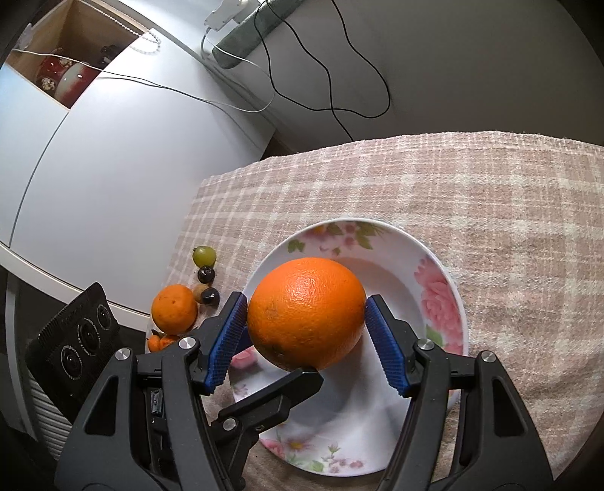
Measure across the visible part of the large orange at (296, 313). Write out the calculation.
True size ~ 5.9 cm
Edge pixels: (247, 313), (364, 313)
Size in pixels = 364 - 247 = 117 px
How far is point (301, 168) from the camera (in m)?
0.275
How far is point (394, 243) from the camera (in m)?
0.134
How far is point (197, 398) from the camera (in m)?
0.053
